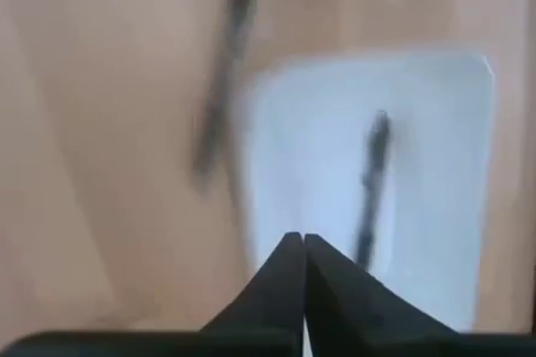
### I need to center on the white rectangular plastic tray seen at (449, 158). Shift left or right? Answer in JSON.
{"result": "right"}

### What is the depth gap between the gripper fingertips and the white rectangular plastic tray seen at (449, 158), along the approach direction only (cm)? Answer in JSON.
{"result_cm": 20.9}

